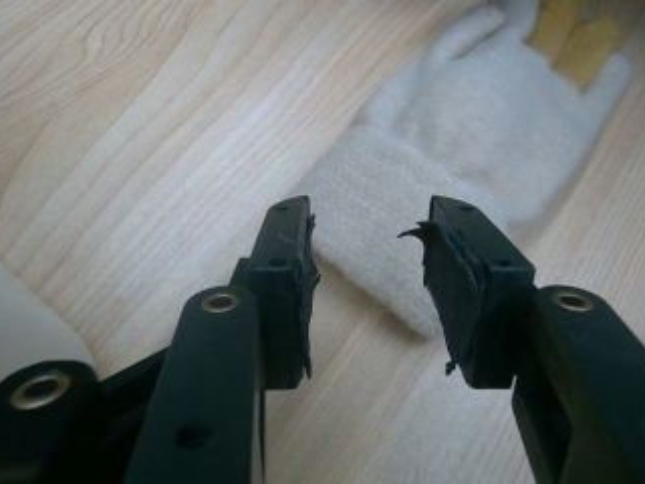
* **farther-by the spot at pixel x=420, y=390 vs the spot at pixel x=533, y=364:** 7.3 centimeters
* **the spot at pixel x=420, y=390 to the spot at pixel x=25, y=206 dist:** 15.8 centimeters
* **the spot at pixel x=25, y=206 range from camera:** 16.6 centimeters
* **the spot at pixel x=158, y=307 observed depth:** 15.3 centimeters
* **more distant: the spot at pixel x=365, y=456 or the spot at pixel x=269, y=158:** the spot at pixel x=269, y=158
